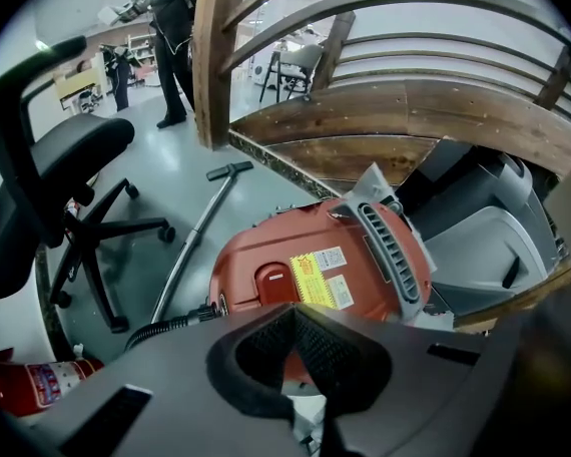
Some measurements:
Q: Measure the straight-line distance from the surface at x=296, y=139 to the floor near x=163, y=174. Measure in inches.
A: I get 30.0 inches.
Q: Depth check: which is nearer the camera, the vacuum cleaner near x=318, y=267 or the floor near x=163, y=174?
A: The vacuum cleaner is closer.
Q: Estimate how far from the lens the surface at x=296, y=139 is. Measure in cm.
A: 68.3 centimeters, roughly.
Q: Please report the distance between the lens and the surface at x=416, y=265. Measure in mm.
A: It's 161 millimeters away.
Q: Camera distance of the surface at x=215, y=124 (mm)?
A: It's about 768 millimeters away.
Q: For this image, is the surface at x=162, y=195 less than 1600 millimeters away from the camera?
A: yes
